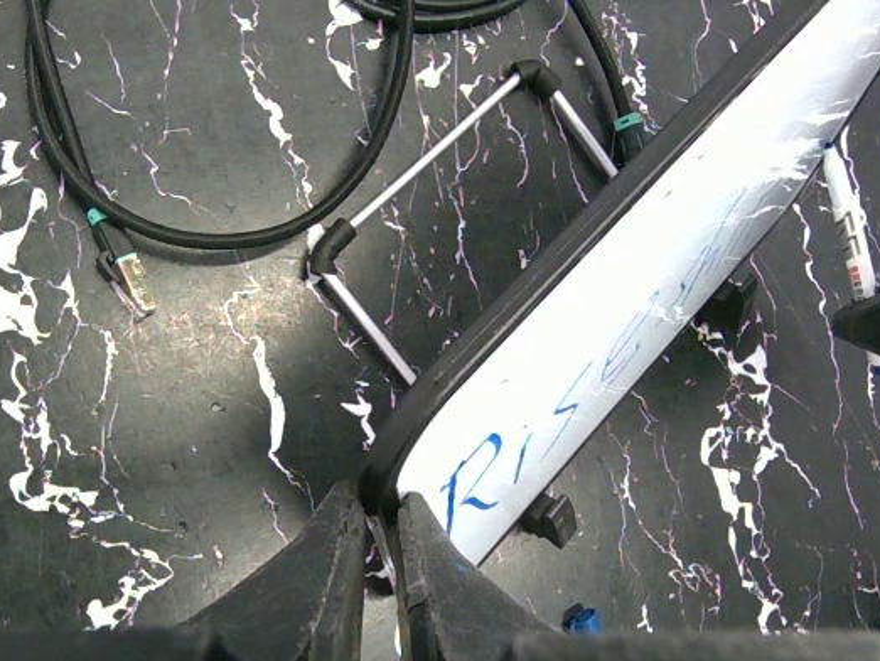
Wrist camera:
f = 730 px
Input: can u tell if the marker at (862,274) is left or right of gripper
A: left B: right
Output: B
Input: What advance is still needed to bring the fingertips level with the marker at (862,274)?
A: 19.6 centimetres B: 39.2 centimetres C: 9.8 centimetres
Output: A
